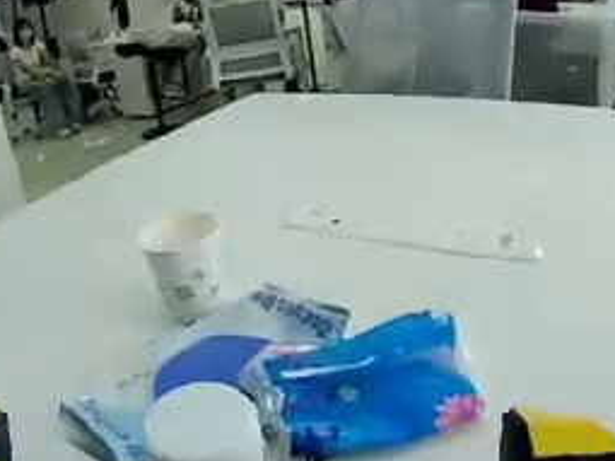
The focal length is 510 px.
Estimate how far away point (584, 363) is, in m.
0.30
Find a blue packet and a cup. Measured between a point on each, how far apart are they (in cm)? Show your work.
Blue packet: at (384, 387), depth: about 29.8 cm
Cup: at (182, 242), depth: about 45.1 cm
Gap across the image: about 16.2 cm
Depth gap = 45.1 - 29.8 = 15.3 cm
Straight-line distance = sqrt(gap across the image^2 + depth gap^2) = sqrt(16.2^2 + 15.3^2) = 22.3 cm
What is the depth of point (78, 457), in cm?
30.9
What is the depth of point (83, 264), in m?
0.54
